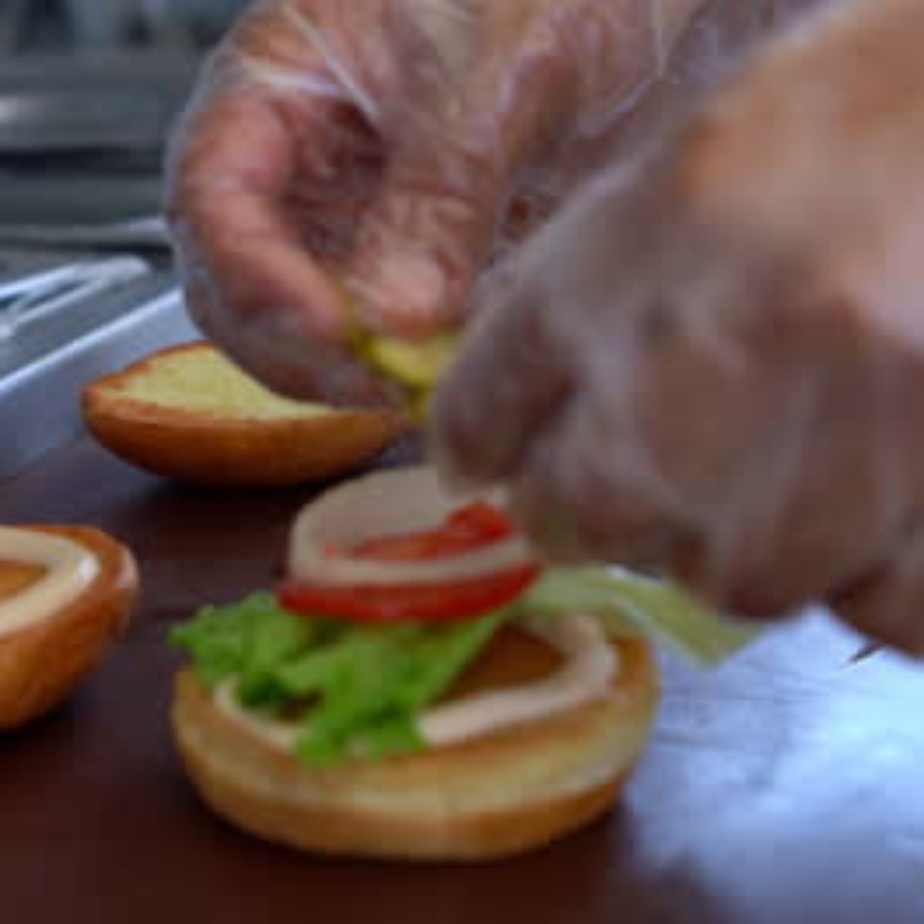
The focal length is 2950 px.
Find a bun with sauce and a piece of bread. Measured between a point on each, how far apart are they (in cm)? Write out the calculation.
Bun with sauce: at (425, 680), depth ≈ 62.5 cm
Piece of bread: at (428, 782), depth ≈ 61.7 cm
Offset across the image ≈ 2.1 cm
Depth offset = 62.5 - 61.7 = 0.8 cm
Straight-line distance = sqrt(offset across the image^2 + depth offset^2) = sqrt(2.1^2 + 0.8^2) = 2.2 cm
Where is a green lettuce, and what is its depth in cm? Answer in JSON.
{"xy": [414, 659], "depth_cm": 63.5}
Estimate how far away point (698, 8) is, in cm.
77.9
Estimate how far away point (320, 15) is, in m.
0.73
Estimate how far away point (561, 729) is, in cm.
62.8
